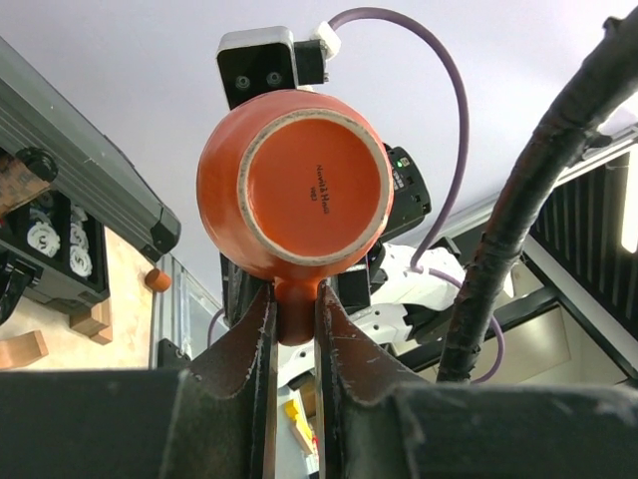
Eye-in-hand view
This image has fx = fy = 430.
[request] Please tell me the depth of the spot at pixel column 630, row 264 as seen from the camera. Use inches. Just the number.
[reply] 127.8
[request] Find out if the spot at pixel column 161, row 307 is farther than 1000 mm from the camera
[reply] No.
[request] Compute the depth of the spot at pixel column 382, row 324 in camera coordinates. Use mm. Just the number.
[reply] 548
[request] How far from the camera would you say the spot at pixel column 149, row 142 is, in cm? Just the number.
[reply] 66.1
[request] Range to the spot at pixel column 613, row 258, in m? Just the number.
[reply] 3.385
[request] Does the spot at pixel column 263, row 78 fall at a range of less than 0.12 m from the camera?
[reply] No.
